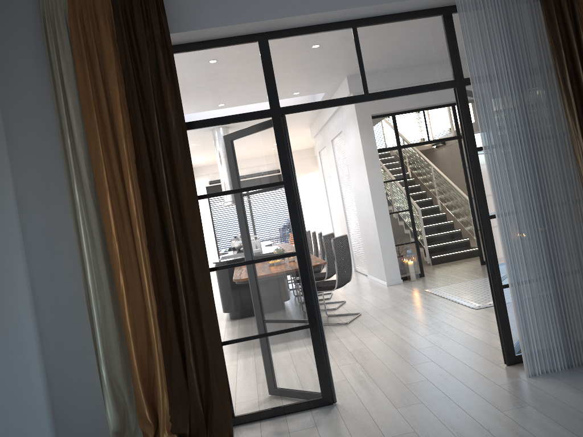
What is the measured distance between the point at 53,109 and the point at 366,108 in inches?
217

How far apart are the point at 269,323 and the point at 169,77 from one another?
1.80m

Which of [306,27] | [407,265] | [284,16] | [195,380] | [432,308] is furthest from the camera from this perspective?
[407,265]

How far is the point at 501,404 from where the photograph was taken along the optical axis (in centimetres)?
311

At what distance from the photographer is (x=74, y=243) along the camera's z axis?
3.24 m

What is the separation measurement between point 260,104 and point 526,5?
1996 mm

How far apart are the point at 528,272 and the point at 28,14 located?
375 centimetres

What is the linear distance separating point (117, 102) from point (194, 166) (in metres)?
0.67

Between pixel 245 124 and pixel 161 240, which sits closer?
pixel 161 240

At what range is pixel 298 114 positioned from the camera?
33.6ft

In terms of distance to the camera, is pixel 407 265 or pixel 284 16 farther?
pixel 407 265

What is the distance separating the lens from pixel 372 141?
26.1 feet

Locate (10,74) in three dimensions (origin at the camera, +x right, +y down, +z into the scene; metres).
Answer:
(-1.80, -0.84, 3.24)

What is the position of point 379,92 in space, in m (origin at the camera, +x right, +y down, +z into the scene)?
(0.64, -0.82, 3.68)

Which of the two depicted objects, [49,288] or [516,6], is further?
[516,6]

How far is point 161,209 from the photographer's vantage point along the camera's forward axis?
323 cm

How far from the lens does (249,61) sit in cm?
361

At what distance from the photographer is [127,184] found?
317 centimetres

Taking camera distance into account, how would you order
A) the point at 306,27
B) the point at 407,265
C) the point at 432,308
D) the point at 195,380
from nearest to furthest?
the point at 195,380
the point at 306,27
the point at 432,308
the point at 407,265

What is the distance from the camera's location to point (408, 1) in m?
3.54

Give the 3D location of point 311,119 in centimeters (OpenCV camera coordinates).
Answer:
(43, -189, 1107)

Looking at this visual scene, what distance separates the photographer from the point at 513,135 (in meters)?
3.51

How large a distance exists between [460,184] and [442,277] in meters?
5.65
